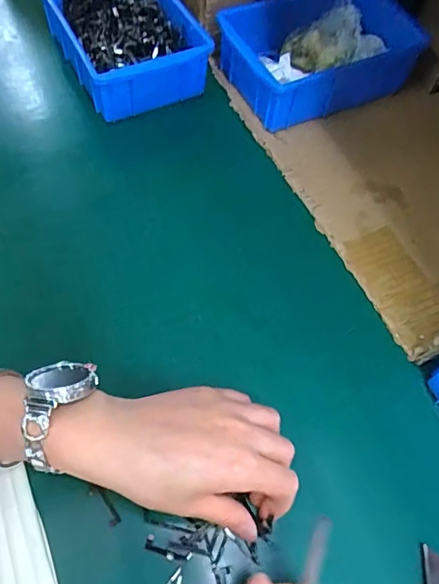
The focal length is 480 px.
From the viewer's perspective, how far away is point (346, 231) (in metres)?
0.469

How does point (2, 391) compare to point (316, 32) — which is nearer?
point (2, 391)

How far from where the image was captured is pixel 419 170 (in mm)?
521

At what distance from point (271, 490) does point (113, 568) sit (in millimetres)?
127

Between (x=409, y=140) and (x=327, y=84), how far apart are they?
0.391 ft

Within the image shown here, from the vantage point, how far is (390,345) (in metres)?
0.418

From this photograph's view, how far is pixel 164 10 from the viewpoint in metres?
0.541

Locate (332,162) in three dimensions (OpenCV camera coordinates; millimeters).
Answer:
(118, -135, 509)

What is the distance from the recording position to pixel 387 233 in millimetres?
471

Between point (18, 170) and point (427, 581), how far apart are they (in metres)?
0.495

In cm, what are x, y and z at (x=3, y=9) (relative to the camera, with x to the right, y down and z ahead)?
(-27.4, -35.9, 61.4)

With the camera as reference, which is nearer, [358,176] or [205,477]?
[205,477]

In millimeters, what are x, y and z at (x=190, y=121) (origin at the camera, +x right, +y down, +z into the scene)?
(-32, -190, 541)

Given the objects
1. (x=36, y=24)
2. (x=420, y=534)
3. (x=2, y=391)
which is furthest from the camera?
(x=36, y=24)

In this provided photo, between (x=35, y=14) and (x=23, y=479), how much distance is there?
57.3 centimetres

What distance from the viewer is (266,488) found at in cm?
29.6

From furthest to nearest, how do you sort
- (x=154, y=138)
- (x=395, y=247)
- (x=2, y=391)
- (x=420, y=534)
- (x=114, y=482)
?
(x=154, y=138) → (x=395, y=247) → (x=420, y=534) → (x=2, y=391) → (x=114, y=482)

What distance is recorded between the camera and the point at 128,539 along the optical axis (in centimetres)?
33.2

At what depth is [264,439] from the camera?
32.1 centimetres

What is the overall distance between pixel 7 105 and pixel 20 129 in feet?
0.131

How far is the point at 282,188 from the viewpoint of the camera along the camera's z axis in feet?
1.626

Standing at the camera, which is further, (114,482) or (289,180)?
(289,180)

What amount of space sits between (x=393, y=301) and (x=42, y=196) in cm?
34.7
